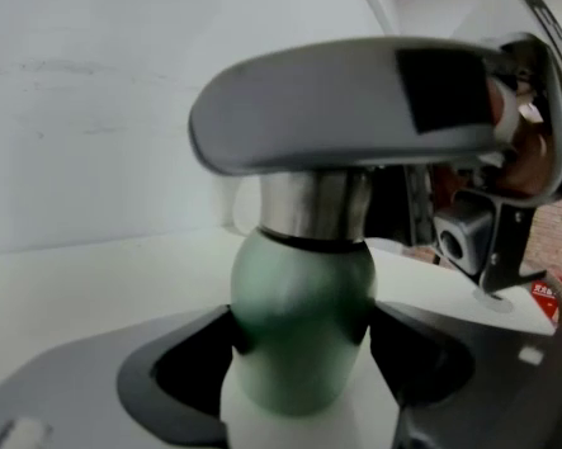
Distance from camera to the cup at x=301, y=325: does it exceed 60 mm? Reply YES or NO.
YES.
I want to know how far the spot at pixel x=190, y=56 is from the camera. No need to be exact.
Approx. 284 mm.
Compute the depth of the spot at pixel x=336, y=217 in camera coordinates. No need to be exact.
Approx. 78 mm.
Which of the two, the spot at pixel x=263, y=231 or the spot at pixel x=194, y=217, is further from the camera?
The spot at pixel x=194, y=217.
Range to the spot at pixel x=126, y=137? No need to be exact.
Approx. 261 mm.
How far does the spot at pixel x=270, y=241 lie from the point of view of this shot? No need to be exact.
Approx. 83 mm.
